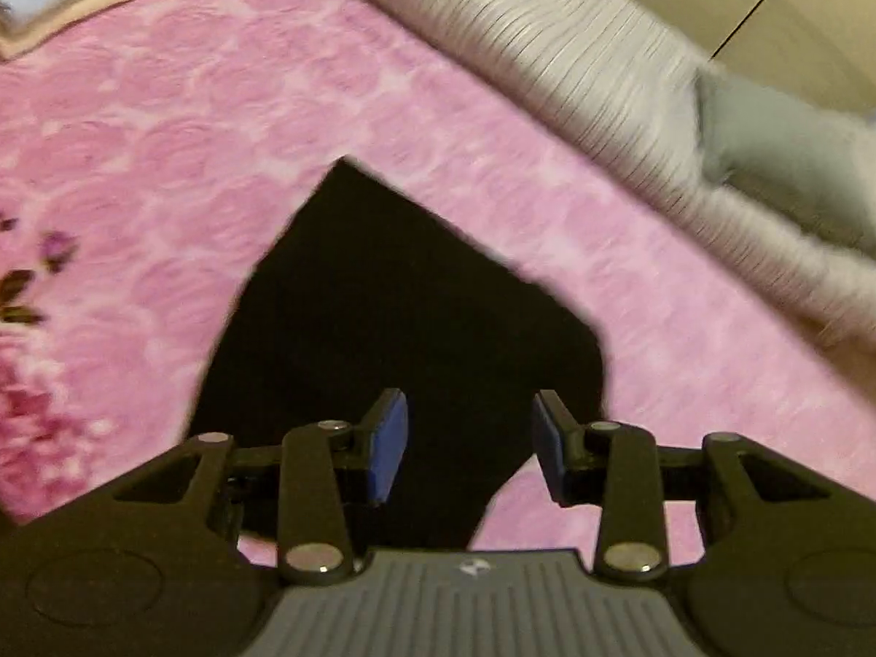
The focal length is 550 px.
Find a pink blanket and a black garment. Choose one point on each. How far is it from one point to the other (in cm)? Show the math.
Pink blanket: pixel (93, 192), depth ~ 45.2 cm
Black garment: pixel (369, 297), depth ~ 53.3 cm
Offset across the image ~ 30.1 cm
Depth offset = 53.3 - 45.2 = 8.1 cm
Distance = sqrt(offset across the image**2 + depth offset**2) = sqrt(30.1**2 + 8.1**2) = 31.2 cm
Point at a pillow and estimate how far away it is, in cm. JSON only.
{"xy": [785, 152], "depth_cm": 80.4}
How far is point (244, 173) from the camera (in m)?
0.56
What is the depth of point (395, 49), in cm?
78.5
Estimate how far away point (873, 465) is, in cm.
80.9
